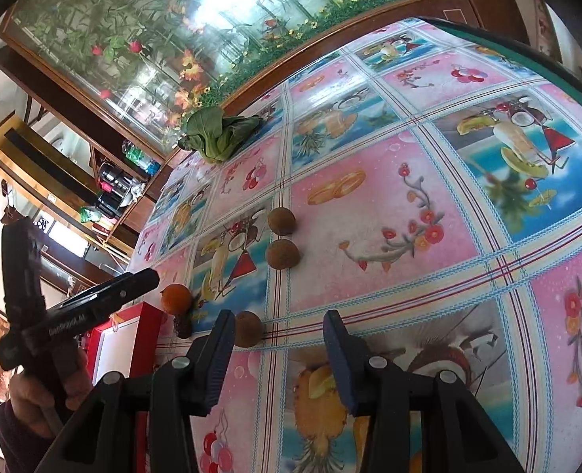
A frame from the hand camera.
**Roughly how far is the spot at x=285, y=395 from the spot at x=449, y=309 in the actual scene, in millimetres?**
Roughly 101mm in a straight line.

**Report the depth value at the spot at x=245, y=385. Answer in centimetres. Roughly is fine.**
14cm or so.

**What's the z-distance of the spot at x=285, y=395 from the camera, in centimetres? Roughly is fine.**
12cm.

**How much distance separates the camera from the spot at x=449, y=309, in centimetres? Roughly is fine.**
The camera is 10cm from the spot at x=449, y=309.

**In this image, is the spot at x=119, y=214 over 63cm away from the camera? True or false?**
true

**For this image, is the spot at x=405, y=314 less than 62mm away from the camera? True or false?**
false

